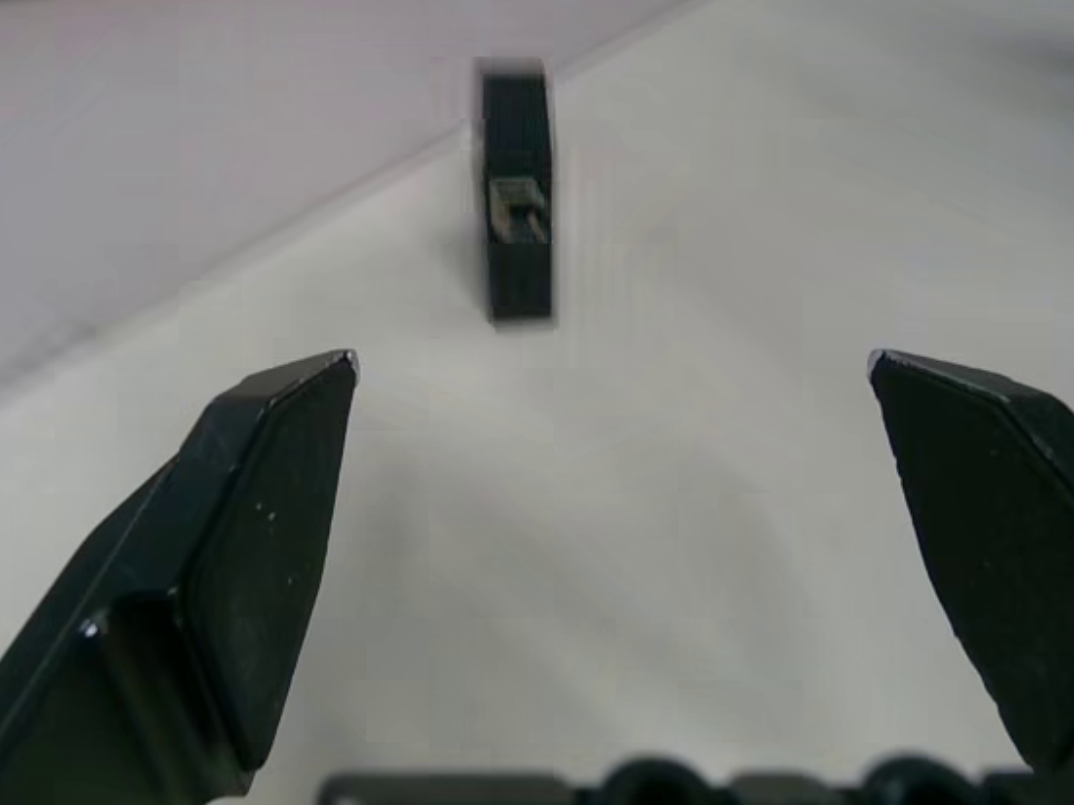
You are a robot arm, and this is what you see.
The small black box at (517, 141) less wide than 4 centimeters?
Yep.
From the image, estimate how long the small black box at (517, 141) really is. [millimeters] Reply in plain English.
The actual length of the small black box at (517, 141) is close to 67 millimeters.
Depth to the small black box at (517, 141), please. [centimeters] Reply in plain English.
The small black box at (517, 141) has a depth from the camera of 18 centimeters.
